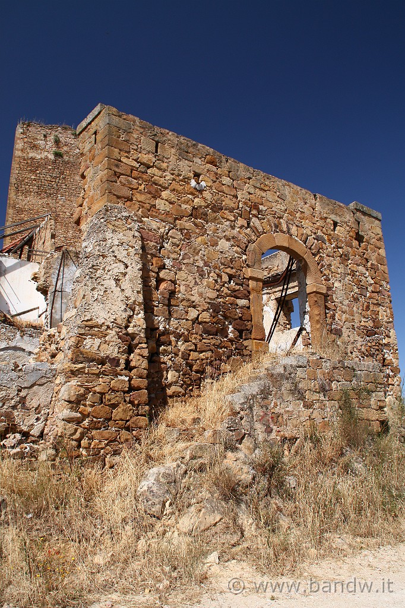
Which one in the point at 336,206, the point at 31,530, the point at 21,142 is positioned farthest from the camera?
the point at 21,142

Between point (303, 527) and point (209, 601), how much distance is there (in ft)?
3.89

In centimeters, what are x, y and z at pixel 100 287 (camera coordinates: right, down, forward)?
(-115, -18, 506)

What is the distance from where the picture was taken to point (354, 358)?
27.6 feet

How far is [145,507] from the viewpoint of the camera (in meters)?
3.81

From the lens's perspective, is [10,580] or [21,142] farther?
[21,142]

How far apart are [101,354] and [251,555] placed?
243cm

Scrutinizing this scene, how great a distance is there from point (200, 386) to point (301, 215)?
4.08 metres

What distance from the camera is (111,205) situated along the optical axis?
18.4 ft

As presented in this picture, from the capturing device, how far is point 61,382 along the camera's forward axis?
4.68m

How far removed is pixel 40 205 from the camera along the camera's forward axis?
63.7 ft

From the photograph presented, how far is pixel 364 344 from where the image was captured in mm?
8797

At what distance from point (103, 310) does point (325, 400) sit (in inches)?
110

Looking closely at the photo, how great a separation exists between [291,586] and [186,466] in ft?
4.43

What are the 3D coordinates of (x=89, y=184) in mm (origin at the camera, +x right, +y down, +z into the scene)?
(-1523, -1620, 6121)

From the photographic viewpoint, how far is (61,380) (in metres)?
4.69

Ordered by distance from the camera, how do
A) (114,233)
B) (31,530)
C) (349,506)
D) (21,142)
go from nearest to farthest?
(31,530)
(349,506)
(114,233)
(21,142)

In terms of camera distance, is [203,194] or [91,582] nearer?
[91,582]

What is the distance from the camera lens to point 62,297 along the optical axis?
595cm

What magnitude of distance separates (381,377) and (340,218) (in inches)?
164

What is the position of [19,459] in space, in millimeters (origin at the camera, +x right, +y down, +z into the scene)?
(-1726, 1463, 4262)

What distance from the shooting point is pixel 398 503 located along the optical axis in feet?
14.2

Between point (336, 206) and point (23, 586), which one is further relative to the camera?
point (336, 206)
